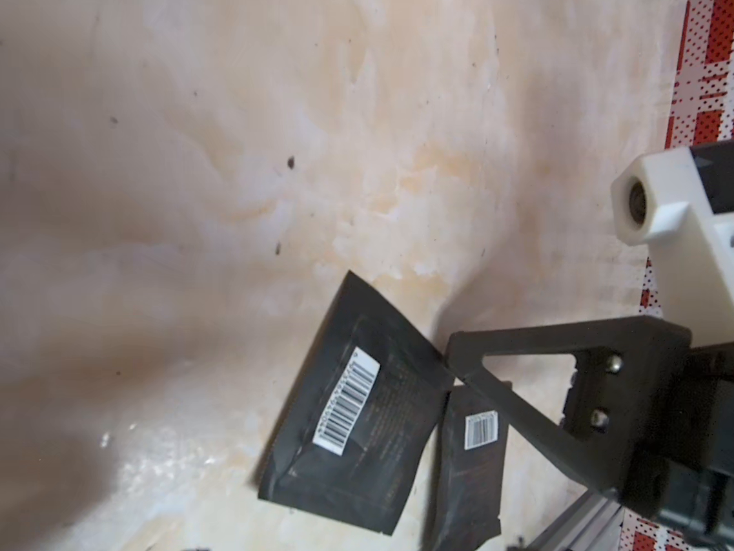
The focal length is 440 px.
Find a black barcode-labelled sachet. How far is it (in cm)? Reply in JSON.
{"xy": [352, 391], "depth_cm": 16.4}
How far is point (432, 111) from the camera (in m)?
0.178
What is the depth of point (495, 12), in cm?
20.0
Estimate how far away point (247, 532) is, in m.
0.142
